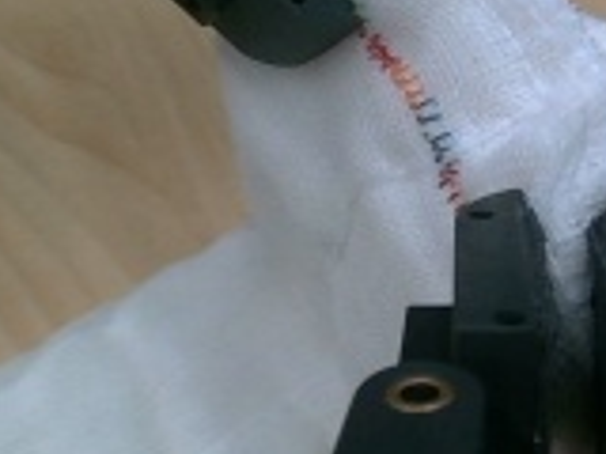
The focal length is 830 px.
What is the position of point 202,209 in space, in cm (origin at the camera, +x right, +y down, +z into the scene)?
(-2.8, -0.5, 25.5)

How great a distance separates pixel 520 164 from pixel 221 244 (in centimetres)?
14.4

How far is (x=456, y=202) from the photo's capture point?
0.395 ft

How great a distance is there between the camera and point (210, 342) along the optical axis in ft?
0.750

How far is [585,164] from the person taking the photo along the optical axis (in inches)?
4.41

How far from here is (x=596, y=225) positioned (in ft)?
0.337

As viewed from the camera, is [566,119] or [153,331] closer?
[566,119]

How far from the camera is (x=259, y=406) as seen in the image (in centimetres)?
21.6

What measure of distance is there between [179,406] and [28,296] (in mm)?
56

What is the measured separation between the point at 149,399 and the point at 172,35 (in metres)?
0.134

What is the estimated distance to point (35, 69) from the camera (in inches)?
11.52

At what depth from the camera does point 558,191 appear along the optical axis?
4.35 inches

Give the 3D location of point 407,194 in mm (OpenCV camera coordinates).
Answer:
(17, -5, 135)

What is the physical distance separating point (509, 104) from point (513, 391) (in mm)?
57

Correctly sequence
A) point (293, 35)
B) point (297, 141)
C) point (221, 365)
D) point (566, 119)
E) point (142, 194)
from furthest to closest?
point (142, 194) > point (221, 365) > point (297, 141) > point (293, 35) > point (566, 119)

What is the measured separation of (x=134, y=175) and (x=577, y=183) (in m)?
0.177

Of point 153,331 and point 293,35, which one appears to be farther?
point 153,331

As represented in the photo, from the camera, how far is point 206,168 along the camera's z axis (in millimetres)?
263

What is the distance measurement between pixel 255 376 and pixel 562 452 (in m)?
0.135

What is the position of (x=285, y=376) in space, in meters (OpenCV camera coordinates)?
(-0.003, 0.038, 0.220)

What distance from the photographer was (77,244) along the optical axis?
252 mm

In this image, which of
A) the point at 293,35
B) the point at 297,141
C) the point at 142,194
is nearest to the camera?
the point at 293,35

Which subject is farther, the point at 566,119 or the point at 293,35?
the point at 293,35
